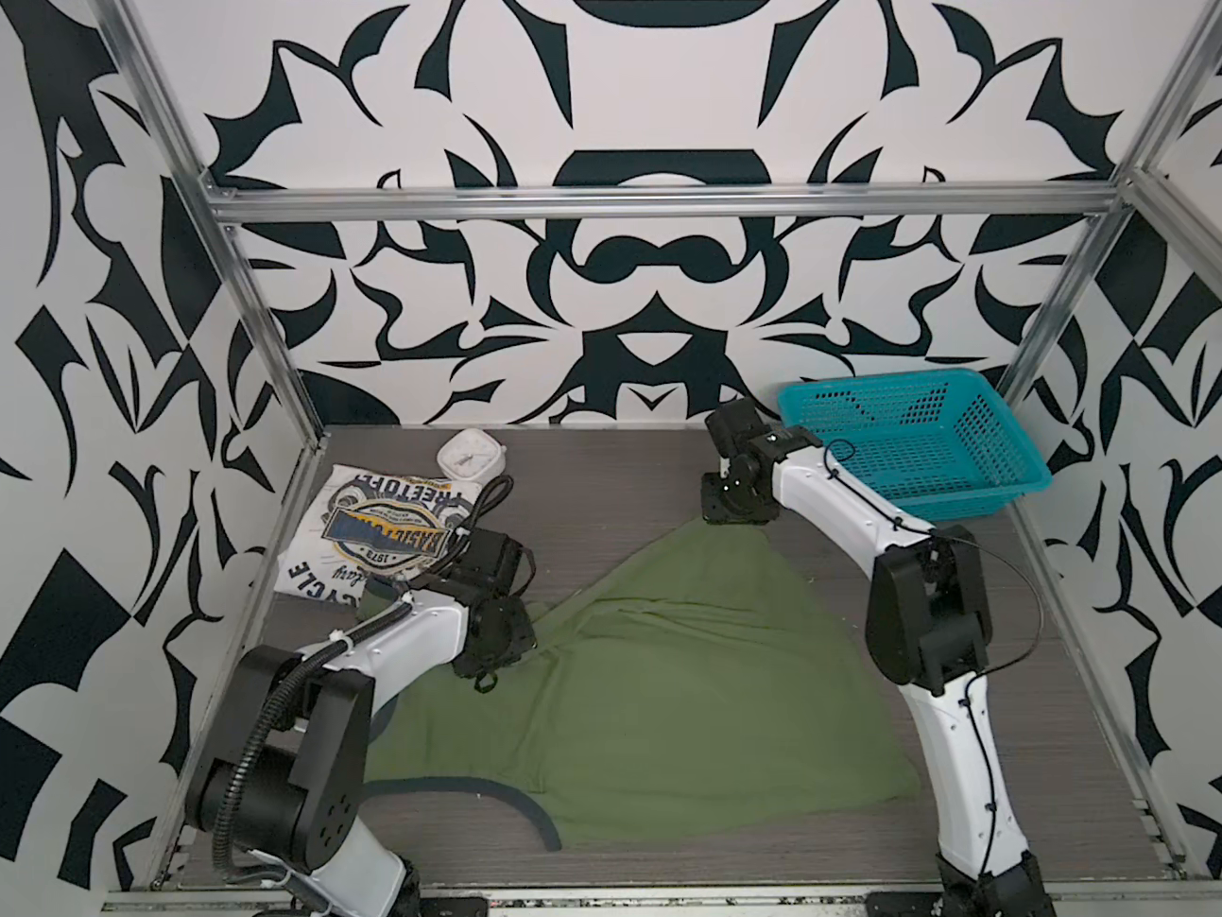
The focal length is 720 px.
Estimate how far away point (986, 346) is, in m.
1.16
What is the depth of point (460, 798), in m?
0.85
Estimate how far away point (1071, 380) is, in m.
1.07
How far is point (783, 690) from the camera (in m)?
0.93
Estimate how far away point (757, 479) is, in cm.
79.2
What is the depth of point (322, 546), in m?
1.04
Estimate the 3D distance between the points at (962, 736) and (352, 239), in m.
0.97
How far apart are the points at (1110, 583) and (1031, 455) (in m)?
0.21
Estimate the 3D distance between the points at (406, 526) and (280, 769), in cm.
63.7
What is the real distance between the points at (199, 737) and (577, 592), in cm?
53.1
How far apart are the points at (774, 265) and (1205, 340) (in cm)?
52.9
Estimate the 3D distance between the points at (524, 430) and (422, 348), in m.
0.22
